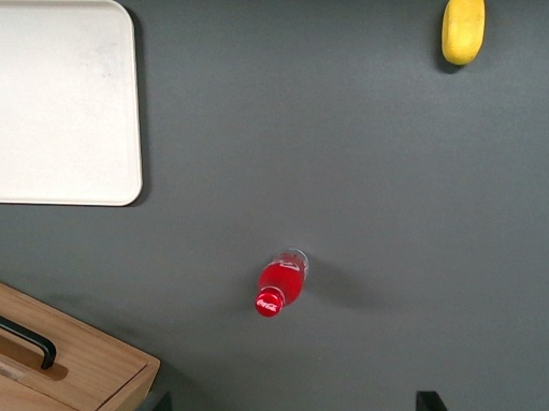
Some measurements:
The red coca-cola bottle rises 186 millimeters from the table.
